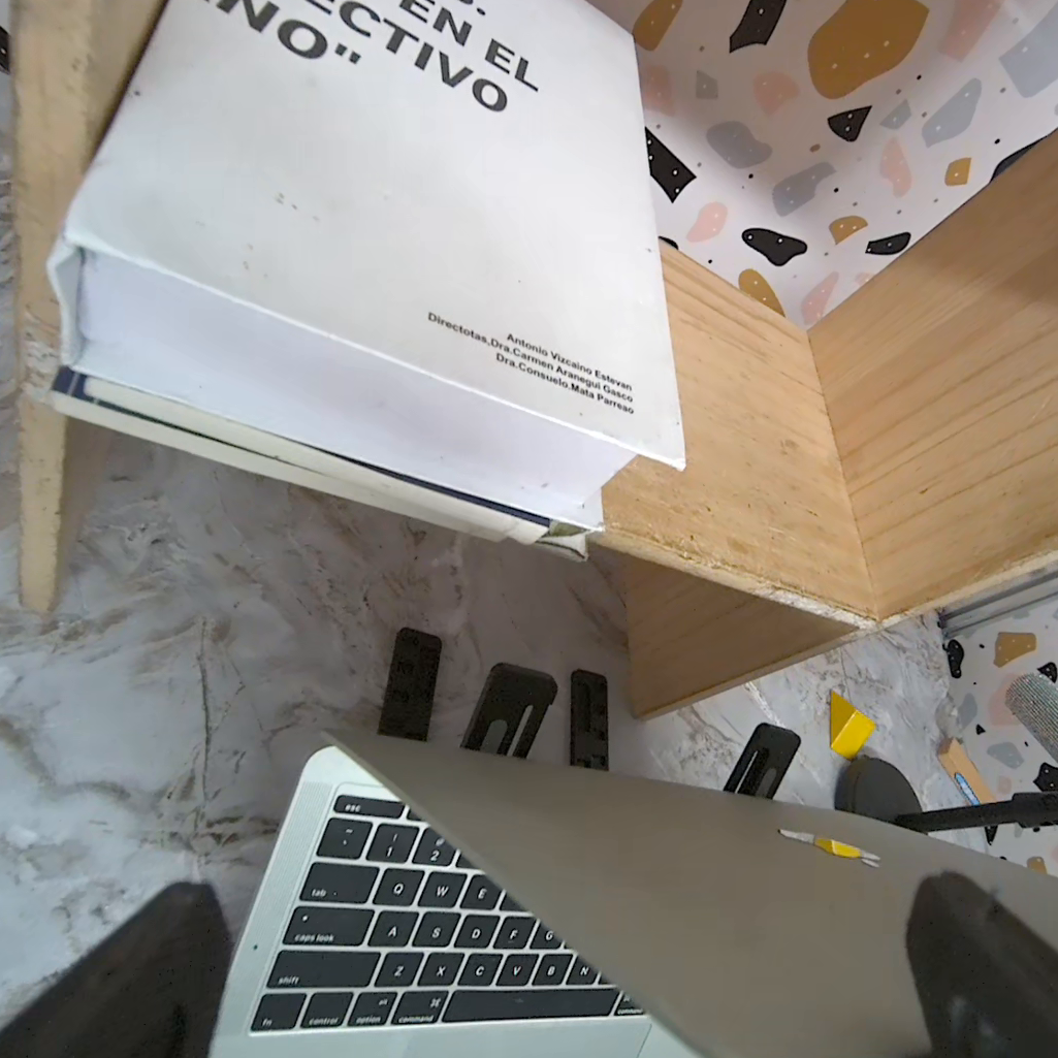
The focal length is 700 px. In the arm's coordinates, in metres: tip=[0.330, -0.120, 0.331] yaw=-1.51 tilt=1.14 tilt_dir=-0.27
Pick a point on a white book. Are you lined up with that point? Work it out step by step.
White book: at (354, 257)
Where the gripper would land if lowered vertically: (172, 973)
Offset right in the image ≈ -0.042 m (measured in the arm's xy plane; from this camera angle, the point appears right of the landing spot)
Offset up in the image ≈ 0.132 m
Image right, in the arm's axes = (cos(yaw), sin(yaw)) = (cos(-1.51), sin(-1.51)) = (0.061, -0.998)
Image up, in the arm's axes = (-sin(yaw), cos(yaw)) = (0.998, 0.061)
Move = offset right × image right + offset up × image up = -0.042 × (0.061, -0.998) + 0.132 × (0.998, 0.061) = (0.129, 0.050) m
Goal = tip + move = (0.330, -0.120) + (0.129, 0.050) = (0.459, -0.070) m
Distance to move = √(0.129² + 0.050²) = 0.138 m
Lined up (within 0.02 m)? 0.138 ≥ 0.02, so no
